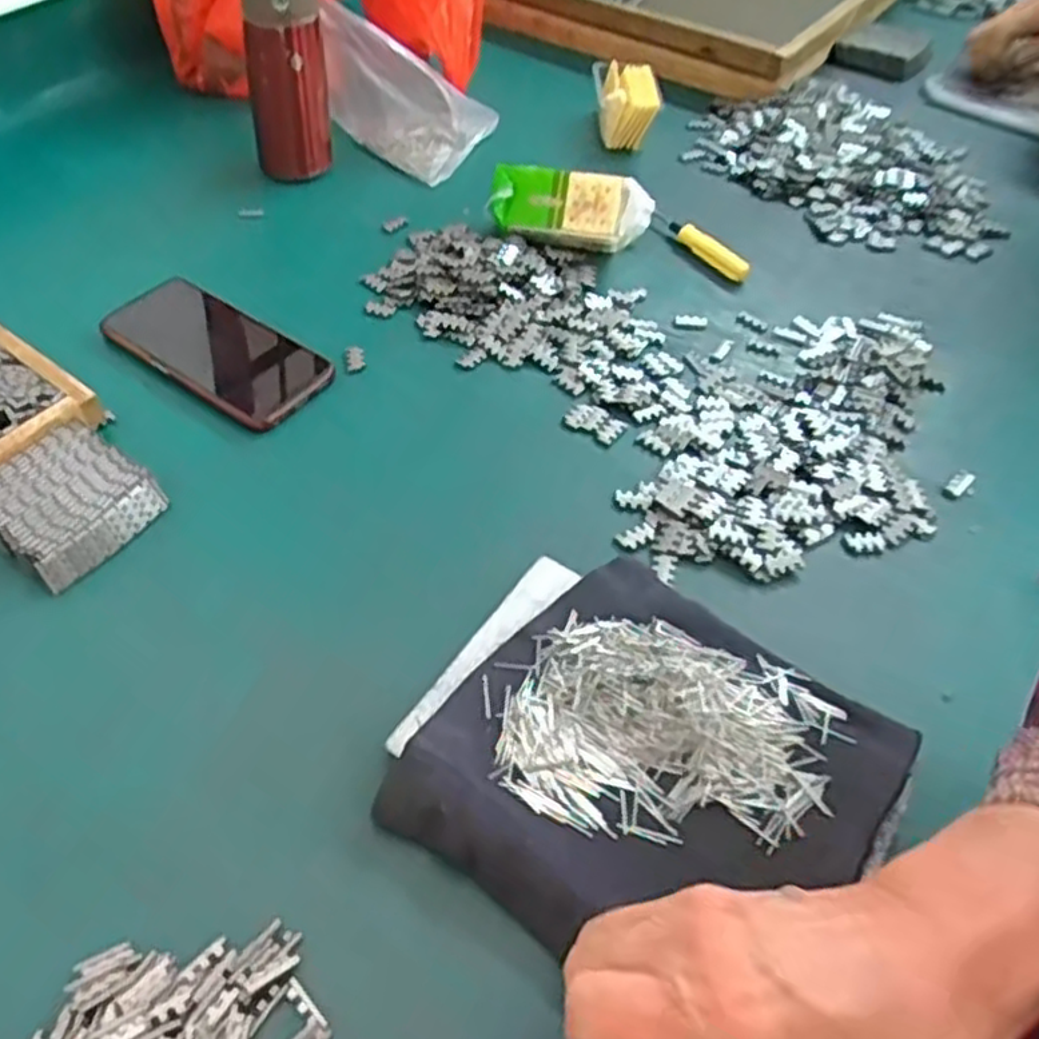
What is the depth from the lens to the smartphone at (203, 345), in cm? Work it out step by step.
Opposite edges: (122, 305), (303, 406)
Real size across the view ~ 14.3 cm
Size in the image = sqrt((303 - 122)**2 + (406 - 305)**2) = 207 px
Focal length ~ 860 px
Distance = focal length * real size / size in the image = 860 * 14.3 / 207 = 59.4 cm
